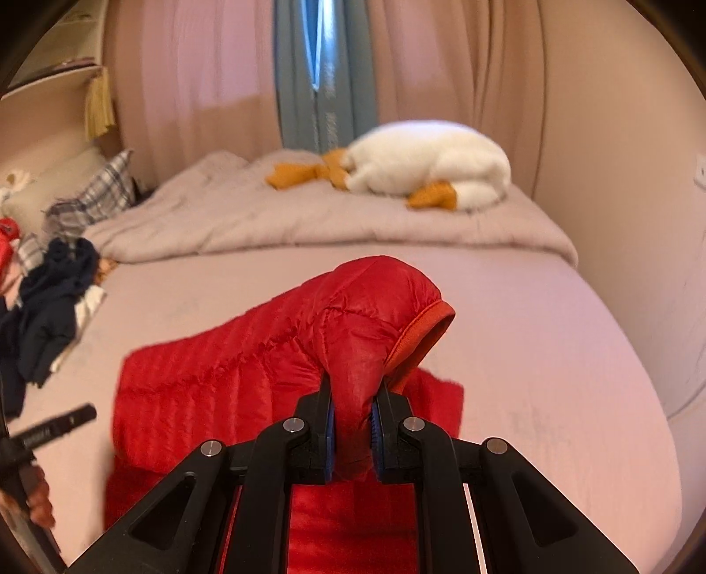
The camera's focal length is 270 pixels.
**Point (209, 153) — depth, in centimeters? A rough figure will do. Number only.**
108

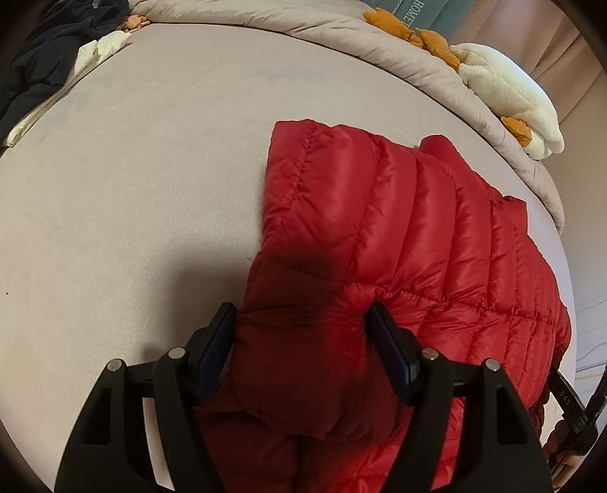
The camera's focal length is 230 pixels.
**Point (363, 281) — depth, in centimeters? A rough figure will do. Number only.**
11

